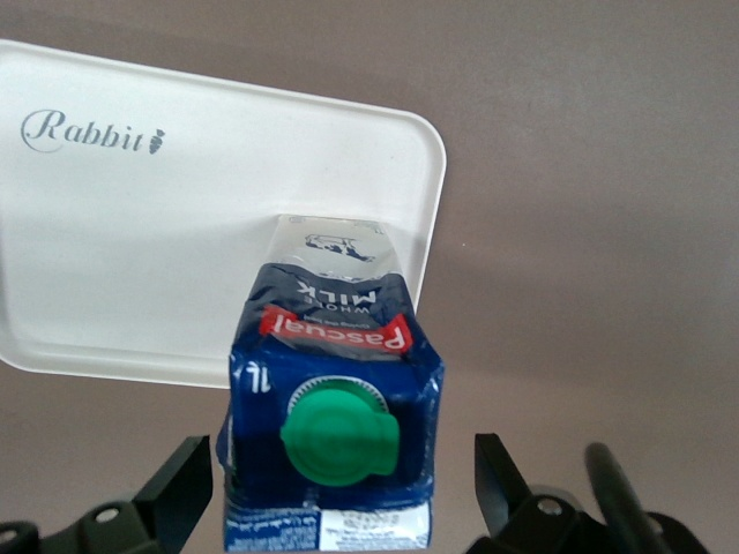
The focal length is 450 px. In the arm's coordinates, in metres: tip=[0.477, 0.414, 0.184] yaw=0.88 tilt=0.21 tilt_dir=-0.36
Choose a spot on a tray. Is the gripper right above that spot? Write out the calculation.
Tray: at (150, 179)
Going straight down, the gripper lands at: (342, 441)
Error right in the image ≈ -0.123 m
Error up in the image ≈ 0.080 m
Image right, in the arm's axes = (cos(yaw), sin(yaw)) = (cos(0.88), sin(0.88)) = (0.637, 0.771)
Image up, in the arm's axes = (-sin(yaw), cos(yaw)) = (-0.771, 0.637)
Move = error right × image right + error up × image up = -0.123 × (0.637, 0.771) + 0.080 × (-0.771, 0.637) = (-0.140, -0.044) m
New position = tip + move = (0.477, 0.414) + (-0.140, -0.044) = (0.337, 0.370) m
Length of the move = √((-0.140)² + (-0.044)²) = 0.147 m
Lined up (within 0.02 m)? 0.147 ≥ 0.02, so no
